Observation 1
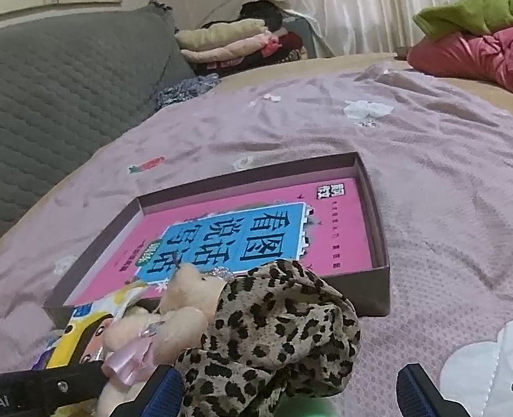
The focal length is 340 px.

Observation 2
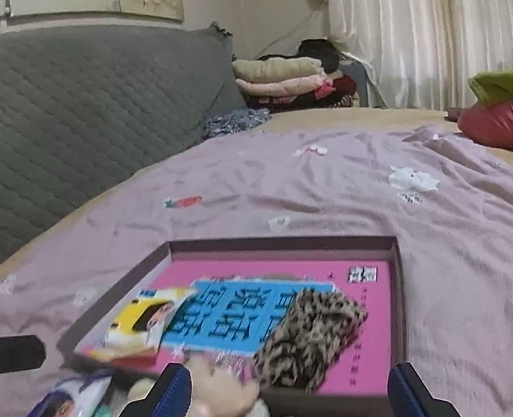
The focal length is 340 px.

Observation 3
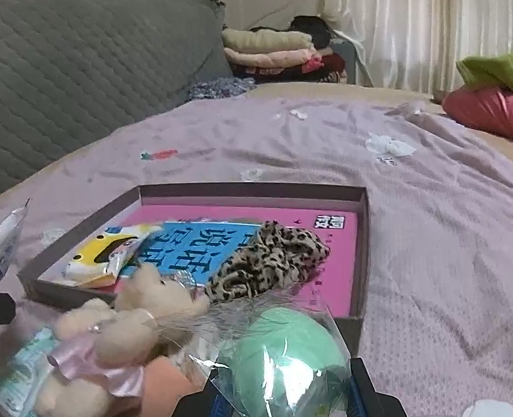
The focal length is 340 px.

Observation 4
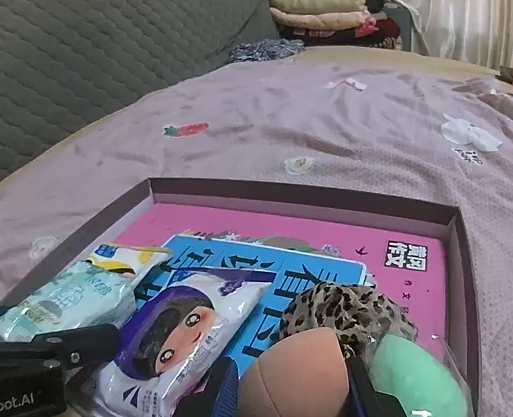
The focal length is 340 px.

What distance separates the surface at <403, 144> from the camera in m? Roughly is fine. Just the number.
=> 0.38
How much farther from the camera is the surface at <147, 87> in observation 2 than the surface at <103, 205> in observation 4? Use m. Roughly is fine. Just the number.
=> 0.79
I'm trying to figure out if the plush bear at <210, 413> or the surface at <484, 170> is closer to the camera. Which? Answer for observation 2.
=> plush bear at <210, 413>
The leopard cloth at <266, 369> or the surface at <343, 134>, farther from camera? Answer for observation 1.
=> surface at <343, 134>
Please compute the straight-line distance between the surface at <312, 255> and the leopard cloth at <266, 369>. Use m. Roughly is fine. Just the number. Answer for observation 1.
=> 0.17
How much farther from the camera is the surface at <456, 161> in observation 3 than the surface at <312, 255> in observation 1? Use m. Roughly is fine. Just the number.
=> 0.25
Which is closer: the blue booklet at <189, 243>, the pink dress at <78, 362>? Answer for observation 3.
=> pink dress
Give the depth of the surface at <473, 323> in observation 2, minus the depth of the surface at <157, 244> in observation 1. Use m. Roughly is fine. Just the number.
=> -0.14
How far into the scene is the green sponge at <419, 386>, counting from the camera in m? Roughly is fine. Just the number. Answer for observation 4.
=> 0.10
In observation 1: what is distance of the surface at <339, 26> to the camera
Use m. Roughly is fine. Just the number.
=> 2.43
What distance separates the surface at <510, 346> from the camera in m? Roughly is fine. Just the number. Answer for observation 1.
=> 0.14
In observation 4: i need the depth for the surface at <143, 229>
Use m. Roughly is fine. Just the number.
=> 0.31
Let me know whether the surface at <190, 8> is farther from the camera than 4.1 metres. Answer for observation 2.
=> No.
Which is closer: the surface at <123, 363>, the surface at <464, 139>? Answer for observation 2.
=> surface at <123, 363>
